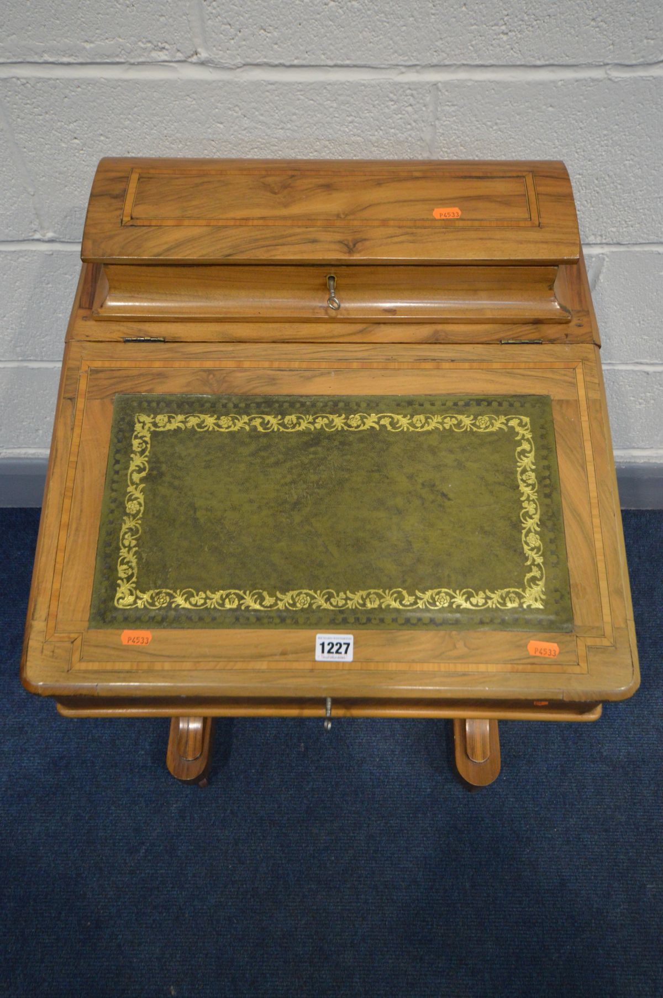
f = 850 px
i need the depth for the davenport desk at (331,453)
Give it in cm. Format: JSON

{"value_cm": 85.1}

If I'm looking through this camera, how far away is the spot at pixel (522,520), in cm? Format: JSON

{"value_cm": 82.7}

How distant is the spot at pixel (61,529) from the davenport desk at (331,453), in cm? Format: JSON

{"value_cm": 27.4}

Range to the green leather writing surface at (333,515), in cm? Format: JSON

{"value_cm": 82.7}

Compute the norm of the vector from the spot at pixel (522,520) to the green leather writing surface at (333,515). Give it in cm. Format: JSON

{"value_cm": 18.4}

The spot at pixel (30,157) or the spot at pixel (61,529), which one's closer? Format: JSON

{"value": "spot at pixel (61,529)"}

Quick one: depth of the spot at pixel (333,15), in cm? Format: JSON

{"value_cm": 85.6}

